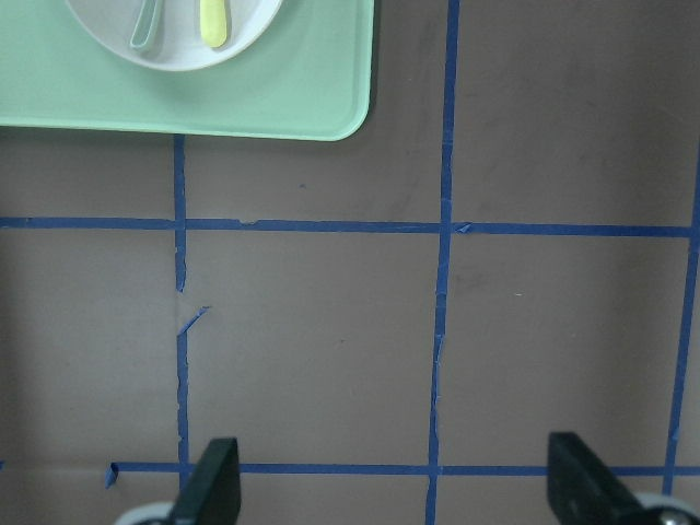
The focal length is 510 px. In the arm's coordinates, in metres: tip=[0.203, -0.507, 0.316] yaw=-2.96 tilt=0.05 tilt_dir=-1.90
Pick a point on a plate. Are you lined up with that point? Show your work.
Plate: pixel (178, 49)
Going straight down, the gripper lands at: (359, 305)
Gap right in the picture ≈ -0.153 m
Gap up in the picture ≈ 0.235 m
Picture right, in the arm's axes = (cos(yaw), sin(yaw)) = (cos(-2.96), sin(-2.96)) = (-0.984, -0.181)
Picture up, in the arm's axes = (-sin(yaw), cos(yaw)) = (0.181, -0.984)
Move = gap right × picture right + gap up × picture up = -0.153 × (-0.984, -0.181) + 0.235 × (0.181, -0.984) = (0.193, -0.204) m
New position = tip + move = (0.203, -0.507) + (0.193, -0.204) = (0.396, -0.711) m
Distance to move = √(0.193² + (-0.204)²) = 0.281 m
Lined up (within 0.02 m)? 0.281 ≥ 0.02, so no
